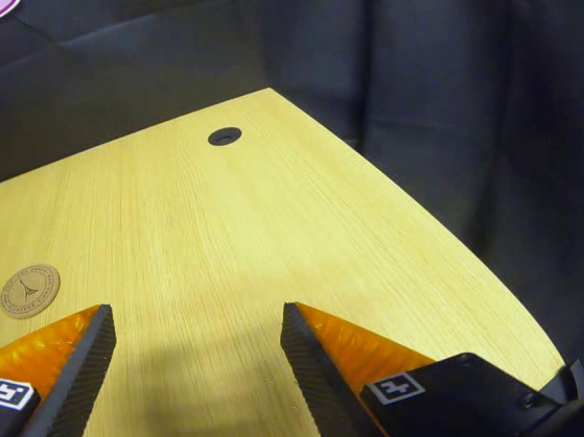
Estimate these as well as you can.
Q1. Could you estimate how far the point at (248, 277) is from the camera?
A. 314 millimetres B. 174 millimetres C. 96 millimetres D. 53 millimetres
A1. A.

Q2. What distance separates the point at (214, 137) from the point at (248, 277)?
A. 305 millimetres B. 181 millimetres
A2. A.

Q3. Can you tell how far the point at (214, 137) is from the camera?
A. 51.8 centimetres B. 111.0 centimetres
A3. A.

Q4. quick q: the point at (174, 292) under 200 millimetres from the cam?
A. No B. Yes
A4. A.

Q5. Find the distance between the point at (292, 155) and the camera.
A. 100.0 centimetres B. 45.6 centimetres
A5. B.

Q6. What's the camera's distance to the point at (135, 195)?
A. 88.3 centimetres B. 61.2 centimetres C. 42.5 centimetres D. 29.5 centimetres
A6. C.

